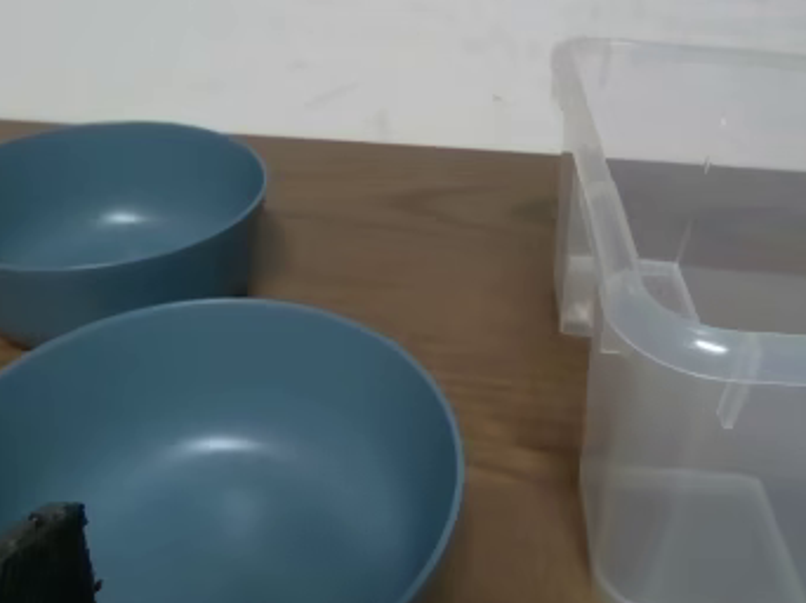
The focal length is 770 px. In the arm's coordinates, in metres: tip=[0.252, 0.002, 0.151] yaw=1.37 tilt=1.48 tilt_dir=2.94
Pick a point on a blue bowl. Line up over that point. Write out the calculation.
Blue bowl: at (88, 222)
Where the gripper would land: below the picture
Offset right in the picture ≈ -0.204 m
Offset up in the picture ≈ 0.344 m
Picture right, in the arm's axes = (cos(yaw), sin(yaw)) = (cos(1.37), sin(1.37)) = (0.199, 0.980)
Picture up, in the arm's axes = (-sin(yaw), cos(yaw)) = (-0.980, 0.199)
Move = offset right · picture right + offset up · picture up = -0.204 · (0.199, 0.980) + 0.344 · (-0.980, 0.199) = (-0.378, -0.131) m
New position = tip + move = (0.252, 0.002) + (-0.378, -0.131) = (-0.126, -0.129) m
Distance to move = √((-0.378)² + (-0.131)²) = 0.400 m
Lined up before moving (within 0.02 m)? 0.400 ≥ 0.02, so no
